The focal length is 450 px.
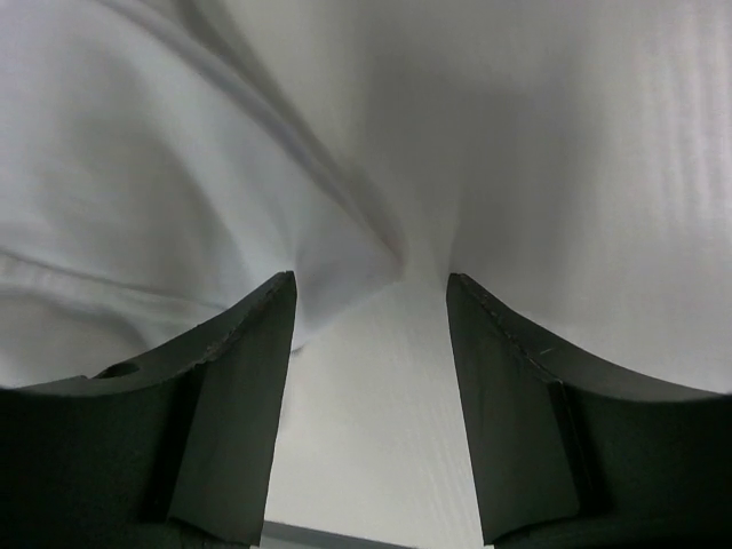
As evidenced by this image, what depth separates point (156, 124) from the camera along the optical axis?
0.564 feet

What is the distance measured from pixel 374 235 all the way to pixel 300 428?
0.108 metres

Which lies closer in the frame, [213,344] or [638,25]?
[213,344]

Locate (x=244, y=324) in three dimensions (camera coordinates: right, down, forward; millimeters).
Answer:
(-27, 14, 101)

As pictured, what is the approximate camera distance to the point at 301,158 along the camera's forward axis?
0.525ft

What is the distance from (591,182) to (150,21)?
0.509ft

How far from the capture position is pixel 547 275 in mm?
147

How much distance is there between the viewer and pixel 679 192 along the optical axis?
126mm

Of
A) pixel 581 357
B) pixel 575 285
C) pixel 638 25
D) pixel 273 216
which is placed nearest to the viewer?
pixel 581 357

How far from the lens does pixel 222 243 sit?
0.183 meters

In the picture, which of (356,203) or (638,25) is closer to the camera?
(638,25)

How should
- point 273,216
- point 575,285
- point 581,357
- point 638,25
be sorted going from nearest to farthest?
point 581,357, point 638,25, point 575,285, point 273,216

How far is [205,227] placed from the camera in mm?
182

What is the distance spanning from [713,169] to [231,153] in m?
0.152

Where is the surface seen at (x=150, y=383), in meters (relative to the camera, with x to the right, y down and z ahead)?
(-0.030, 0.017, 0.062)

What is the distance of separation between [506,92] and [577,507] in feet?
0.369

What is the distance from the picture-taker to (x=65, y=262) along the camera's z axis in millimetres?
201

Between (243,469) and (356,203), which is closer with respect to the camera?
(243,469)

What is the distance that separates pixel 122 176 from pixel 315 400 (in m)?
0.125

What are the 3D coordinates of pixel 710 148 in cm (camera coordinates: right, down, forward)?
(9.4, -3.0, 12.0)

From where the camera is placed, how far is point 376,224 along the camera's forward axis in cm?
16.3

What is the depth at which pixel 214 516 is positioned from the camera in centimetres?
8.5

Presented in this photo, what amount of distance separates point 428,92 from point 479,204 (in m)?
0.039
